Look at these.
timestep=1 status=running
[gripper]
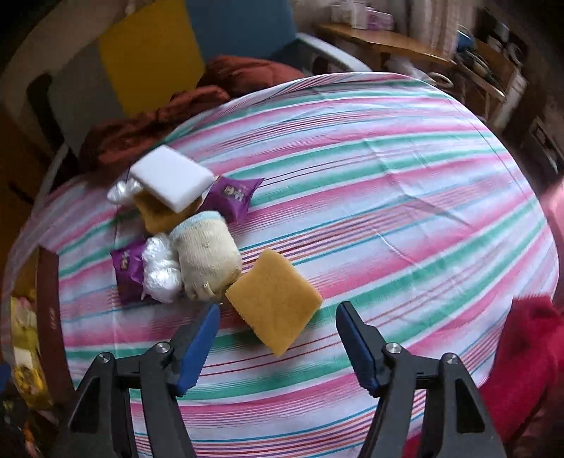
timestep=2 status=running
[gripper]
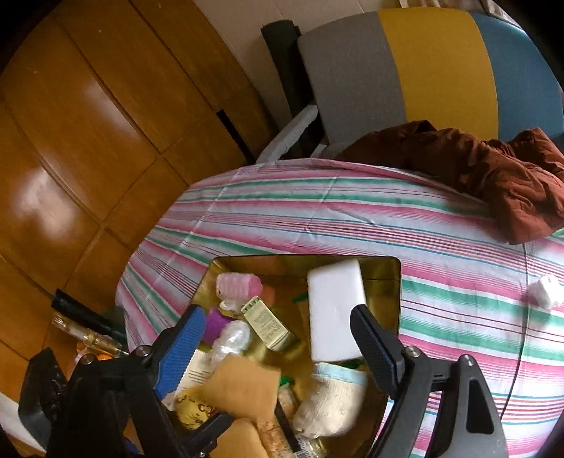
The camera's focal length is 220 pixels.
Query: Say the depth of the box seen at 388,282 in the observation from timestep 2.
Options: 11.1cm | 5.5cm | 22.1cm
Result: 22.1cm
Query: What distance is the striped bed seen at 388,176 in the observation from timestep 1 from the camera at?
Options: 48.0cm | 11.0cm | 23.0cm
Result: 23.0cm
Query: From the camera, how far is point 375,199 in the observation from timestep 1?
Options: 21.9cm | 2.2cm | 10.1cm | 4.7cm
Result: 21.9cm
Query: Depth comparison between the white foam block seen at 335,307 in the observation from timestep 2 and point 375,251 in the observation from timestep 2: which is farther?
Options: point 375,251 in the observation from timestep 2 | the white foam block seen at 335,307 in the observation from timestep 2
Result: point 375,251 in the observation from timestep 2
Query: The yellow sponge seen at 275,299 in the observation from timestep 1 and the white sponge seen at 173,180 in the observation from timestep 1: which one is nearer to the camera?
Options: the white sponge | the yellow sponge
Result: the yellow sponge
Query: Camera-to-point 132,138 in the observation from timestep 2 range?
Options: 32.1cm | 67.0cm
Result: 67.0cm
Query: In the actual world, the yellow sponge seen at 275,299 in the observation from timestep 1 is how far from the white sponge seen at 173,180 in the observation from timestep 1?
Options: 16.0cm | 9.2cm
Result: 16.0cm
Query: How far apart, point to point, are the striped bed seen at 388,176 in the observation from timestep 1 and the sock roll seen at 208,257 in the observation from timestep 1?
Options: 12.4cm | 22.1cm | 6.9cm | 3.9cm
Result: 22.1cm
